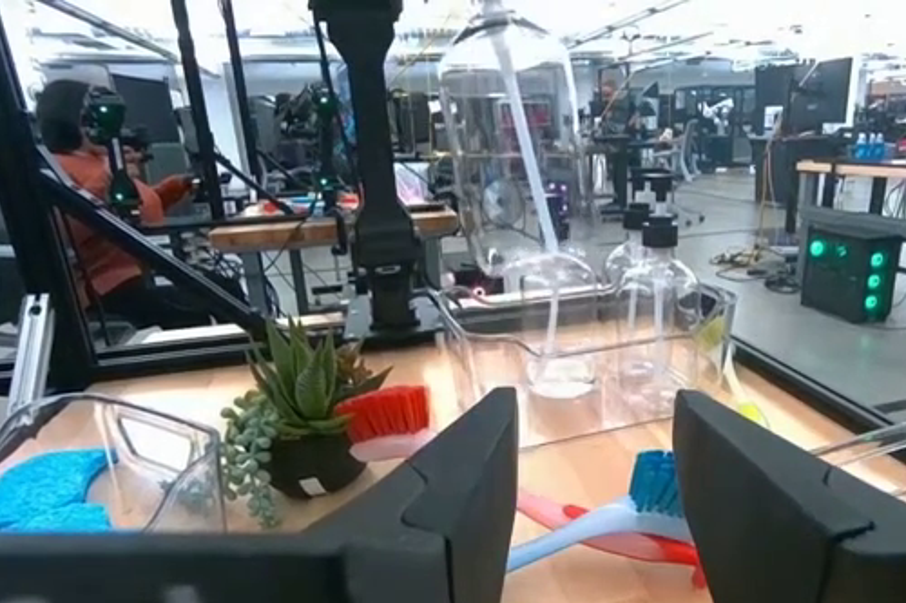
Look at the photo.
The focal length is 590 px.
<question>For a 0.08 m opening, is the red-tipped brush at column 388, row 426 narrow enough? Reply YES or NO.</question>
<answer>YES</answer>
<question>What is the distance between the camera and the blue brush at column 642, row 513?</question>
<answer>About 0.34 m</answer>
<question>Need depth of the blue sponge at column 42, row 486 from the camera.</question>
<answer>About 0.44 m</answer>
